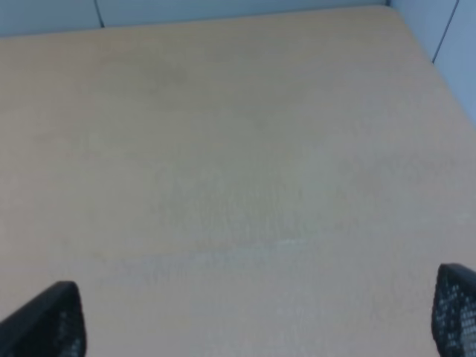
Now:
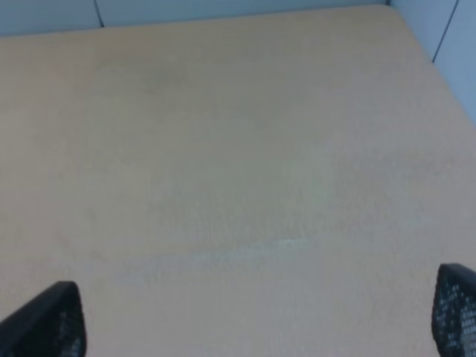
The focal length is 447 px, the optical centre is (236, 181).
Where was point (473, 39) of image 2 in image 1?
[473, 39]
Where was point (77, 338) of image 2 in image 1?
on the gripper
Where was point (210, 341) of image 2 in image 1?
[210, 341]
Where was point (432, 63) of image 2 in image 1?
[432, 63]
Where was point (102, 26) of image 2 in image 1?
[102, 26]
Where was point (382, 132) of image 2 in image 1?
[382, 132]
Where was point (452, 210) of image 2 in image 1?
[452, 210]
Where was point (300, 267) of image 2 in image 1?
[300, 267]
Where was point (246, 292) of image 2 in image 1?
[245, 292]
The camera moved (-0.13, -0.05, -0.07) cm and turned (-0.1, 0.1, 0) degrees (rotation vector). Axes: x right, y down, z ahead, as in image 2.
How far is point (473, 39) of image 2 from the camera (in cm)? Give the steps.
Match in image 1: (473, 39)
Lens distortion: small
Corrected for the turn = (473, 39) rotated by (0.1, -0.1, 0) degrees = (472, 38)
Parallax in x = 472 - 473 = -1 px, too small to triangulate
Depth by eye ≈ 51.5 cm
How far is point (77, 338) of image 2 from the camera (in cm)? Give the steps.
Match in image 1: it moves with the camera, so can't triangulate
Depth by eye ≈ 11.3 cm
